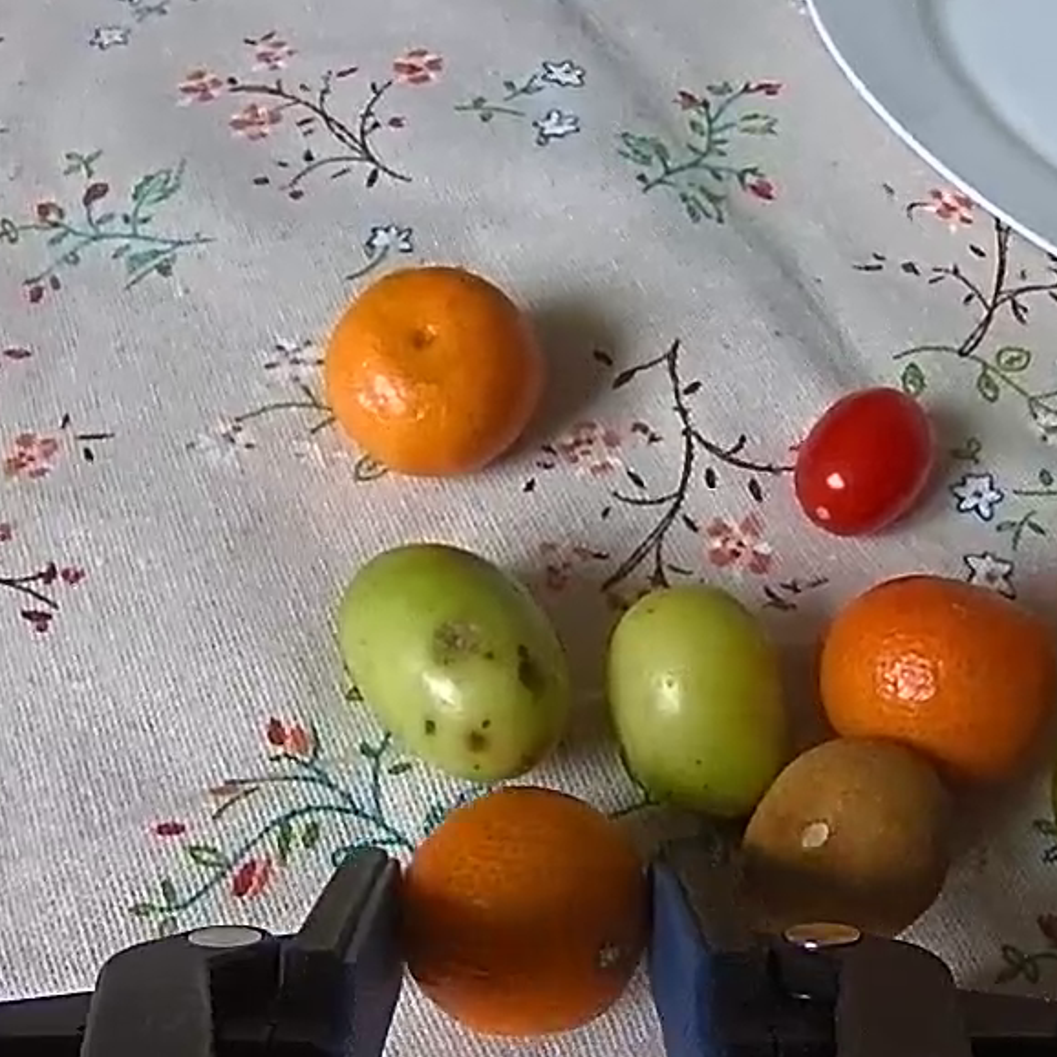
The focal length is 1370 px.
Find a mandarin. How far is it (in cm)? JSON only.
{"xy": [525, 907], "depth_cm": 14.0}
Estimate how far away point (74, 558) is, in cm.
20.3
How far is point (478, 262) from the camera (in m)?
0.245
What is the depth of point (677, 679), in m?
0.175
